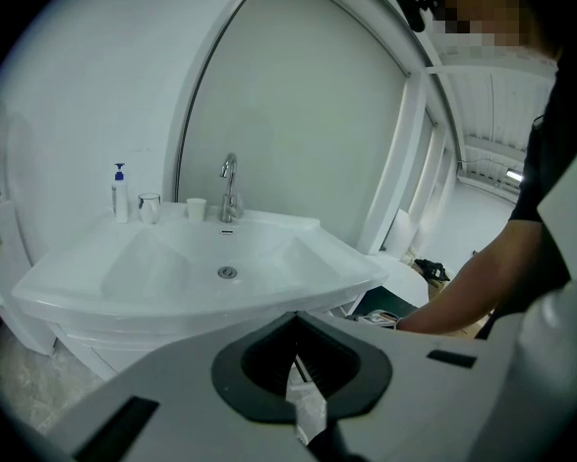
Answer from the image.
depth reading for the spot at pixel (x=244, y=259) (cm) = 59.4
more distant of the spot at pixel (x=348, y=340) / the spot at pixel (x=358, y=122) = spot at pixel (x=358, y=122)
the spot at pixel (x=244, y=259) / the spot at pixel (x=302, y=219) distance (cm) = 37.5
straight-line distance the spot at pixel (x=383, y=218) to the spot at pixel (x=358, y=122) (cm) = 88.4
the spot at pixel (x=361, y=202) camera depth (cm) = 127.1
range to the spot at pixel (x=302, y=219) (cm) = 80.1
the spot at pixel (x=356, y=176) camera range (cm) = 111.5
